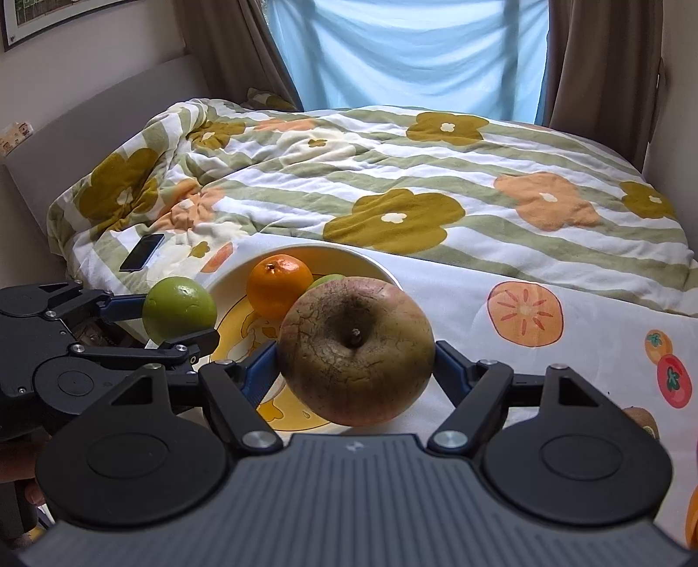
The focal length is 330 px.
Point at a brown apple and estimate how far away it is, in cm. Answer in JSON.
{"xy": [356, 351], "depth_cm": 11.7}
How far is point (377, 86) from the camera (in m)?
1.378
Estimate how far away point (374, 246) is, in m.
0.635
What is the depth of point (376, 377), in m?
0.111
